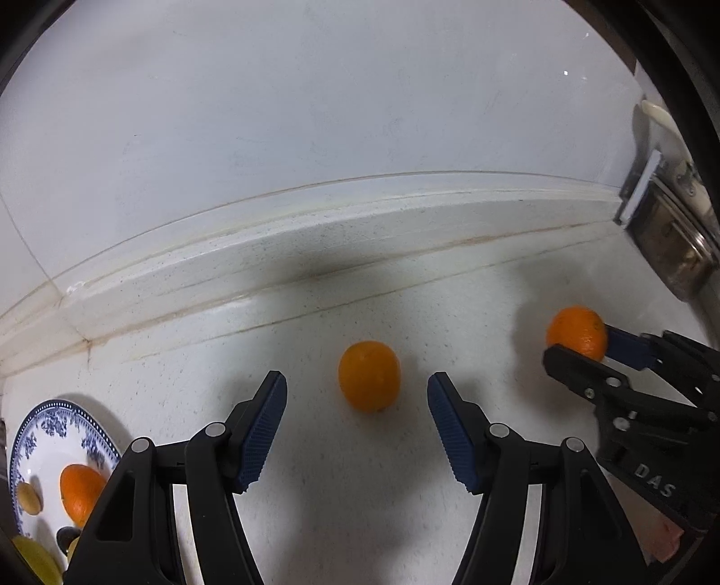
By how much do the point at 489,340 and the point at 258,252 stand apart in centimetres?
15.7

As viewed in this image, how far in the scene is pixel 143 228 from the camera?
4.94 inches

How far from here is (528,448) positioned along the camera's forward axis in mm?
65

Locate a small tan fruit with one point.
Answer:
[29,500]

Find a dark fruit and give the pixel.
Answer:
[68, 536]

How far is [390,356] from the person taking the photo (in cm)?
12.9

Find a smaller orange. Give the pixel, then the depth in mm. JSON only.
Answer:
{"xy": [369, 376], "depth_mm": 122}

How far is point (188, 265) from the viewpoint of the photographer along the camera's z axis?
0.479ft

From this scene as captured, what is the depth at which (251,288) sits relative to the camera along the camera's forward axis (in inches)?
6.96

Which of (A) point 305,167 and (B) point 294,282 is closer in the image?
(A) point 305,167

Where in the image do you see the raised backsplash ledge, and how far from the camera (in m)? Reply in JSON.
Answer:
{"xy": [315, 243], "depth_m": 0.171}

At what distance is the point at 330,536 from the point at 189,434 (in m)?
0.09

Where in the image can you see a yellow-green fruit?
[36, 560]

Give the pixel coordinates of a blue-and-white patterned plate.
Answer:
(32, 441)

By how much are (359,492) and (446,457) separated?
0.05m

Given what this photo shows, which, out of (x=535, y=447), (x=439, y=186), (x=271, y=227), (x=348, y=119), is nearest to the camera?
(x=535, y=447)

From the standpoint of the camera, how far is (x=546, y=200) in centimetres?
21.5

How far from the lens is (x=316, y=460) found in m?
0.12

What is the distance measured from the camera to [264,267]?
170 millimetres

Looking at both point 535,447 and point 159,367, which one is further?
point 159,367

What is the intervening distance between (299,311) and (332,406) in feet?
0.21

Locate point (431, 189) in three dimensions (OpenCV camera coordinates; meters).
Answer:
(0.053, -0.083, 0.181)

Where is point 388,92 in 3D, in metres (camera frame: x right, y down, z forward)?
(0.017, -0.118, 0.119)
